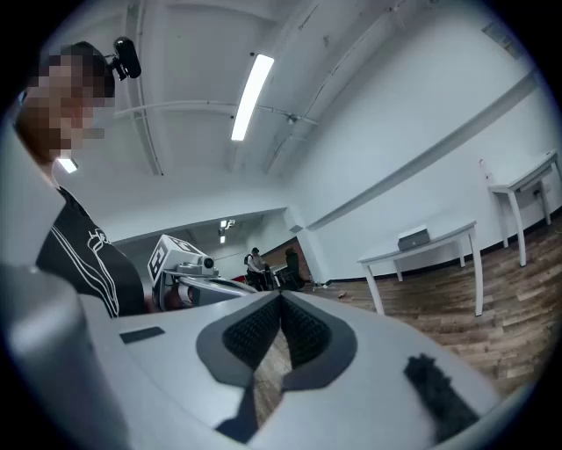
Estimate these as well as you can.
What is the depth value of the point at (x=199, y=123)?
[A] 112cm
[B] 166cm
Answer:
B
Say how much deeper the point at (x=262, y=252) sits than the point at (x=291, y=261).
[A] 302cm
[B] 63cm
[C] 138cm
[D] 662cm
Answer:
A
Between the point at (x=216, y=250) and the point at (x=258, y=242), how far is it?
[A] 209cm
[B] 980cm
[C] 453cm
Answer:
A
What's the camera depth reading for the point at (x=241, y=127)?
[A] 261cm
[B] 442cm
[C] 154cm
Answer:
C
